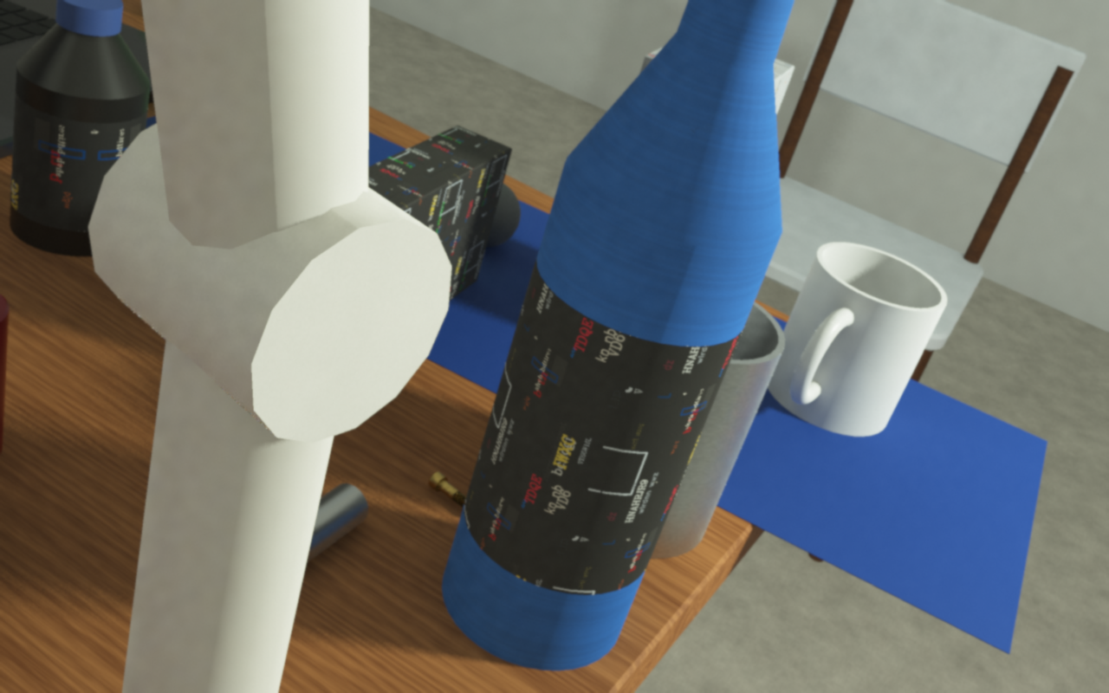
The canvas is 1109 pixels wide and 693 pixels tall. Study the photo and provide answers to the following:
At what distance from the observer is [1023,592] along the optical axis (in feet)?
6.903

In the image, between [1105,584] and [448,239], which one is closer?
[448,239]

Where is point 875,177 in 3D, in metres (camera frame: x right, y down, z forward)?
(0.929, -0.490, 3.447)

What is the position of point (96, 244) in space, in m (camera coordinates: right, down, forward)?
(-0.097, -0.022, 0.253)

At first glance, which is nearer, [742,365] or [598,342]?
[598,342]

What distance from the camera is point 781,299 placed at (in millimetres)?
2895

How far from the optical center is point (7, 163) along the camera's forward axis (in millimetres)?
682

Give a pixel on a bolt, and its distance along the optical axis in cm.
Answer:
(446, 488), 52.7 cm

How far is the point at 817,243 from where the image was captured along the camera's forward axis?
198.3cm

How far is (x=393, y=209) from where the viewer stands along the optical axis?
24.4 cm

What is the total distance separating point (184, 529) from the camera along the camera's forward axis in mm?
271

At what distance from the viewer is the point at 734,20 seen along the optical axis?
35.4 centimetres

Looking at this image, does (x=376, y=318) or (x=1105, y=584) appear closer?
(x=376, y=318)

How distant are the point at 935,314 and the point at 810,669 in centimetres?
125.3

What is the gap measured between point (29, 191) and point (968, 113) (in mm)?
1761

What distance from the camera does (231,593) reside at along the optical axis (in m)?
0.280

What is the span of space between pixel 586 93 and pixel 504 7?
387 mm

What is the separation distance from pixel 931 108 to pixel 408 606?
181.7 cm
